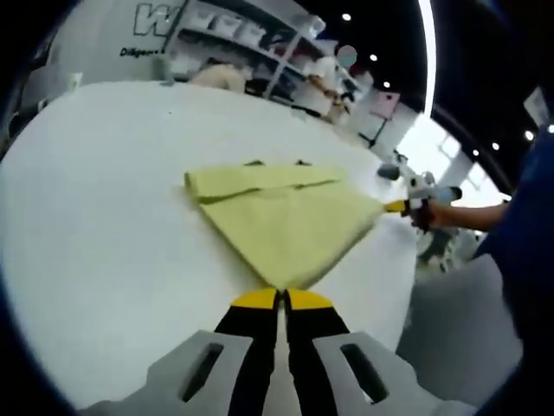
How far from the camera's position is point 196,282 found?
0.385 feet

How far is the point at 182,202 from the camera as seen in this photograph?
17.7 cm

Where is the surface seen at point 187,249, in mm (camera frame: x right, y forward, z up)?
(-78, 137, -33)

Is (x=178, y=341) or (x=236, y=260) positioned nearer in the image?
(x=178, y=341)

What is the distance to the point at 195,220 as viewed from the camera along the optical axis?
0.167 meters

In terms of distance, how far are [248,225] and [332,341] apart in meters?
0.138

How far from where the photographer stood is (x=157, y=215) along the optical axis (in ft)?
0.478

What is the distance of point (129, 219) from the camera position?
12.1cm

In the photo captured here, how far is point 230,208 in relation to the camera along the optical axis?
0.185 metres

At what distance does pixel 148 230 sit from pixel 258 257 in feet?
0.328

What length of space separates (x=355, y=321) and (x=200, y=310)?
148 millimetres

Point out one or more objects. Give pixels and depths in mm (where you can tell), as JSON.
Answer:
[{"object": "yellow garment", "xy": [281, 219], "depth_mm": 204}, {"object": "white table", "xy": [95, 225]}]

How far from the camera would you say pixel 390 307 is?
194 mm

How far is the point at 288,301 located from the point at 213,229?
10.5 cm

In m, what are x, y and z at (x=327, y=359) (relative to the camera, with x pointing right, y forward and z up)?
(0.015, 0.044, -0.050)

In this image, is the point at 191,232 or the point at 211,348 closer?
the point at 211,348

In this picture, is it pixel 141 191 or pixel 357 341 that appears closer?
pixel 357 341

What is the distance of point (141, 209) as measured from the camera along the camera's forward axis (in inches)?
5.43
